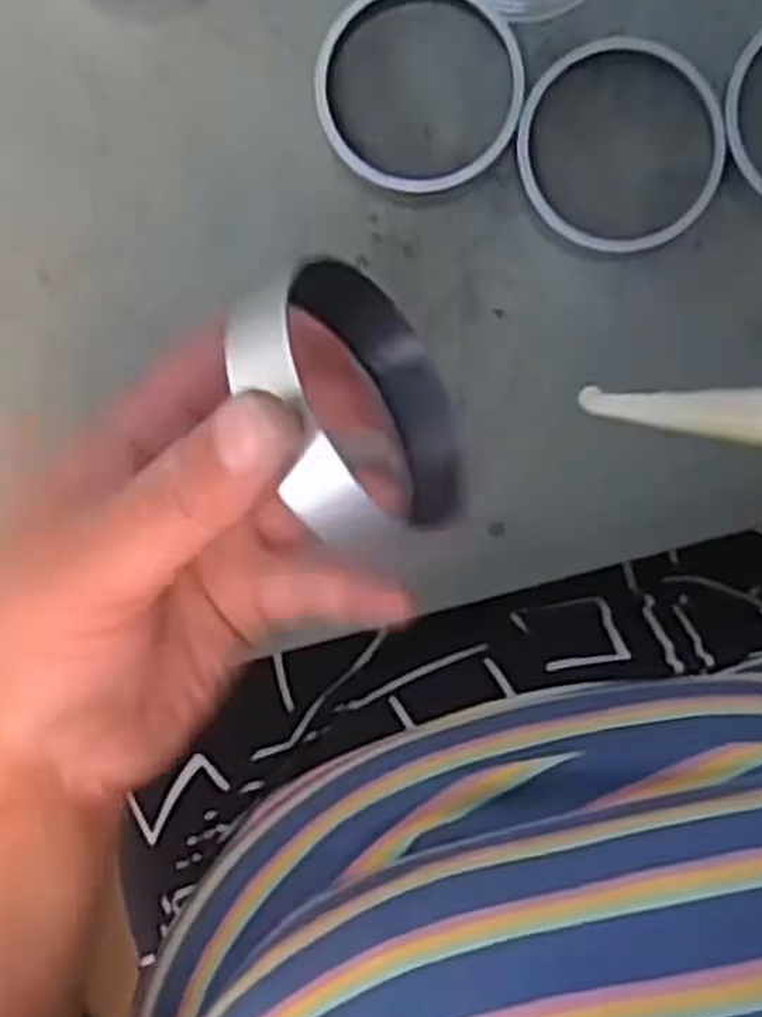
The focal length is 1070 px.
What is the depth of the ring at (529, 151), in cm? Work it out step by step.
Edge pixels: (621, 35), (621, 258)
True size ~ 7.6 cm
Size in pixels = 258 - 35 = 223 px
Depth = focal length * true size / size in pixels = 1070 * 7.6 / 223 = 36.5 cm
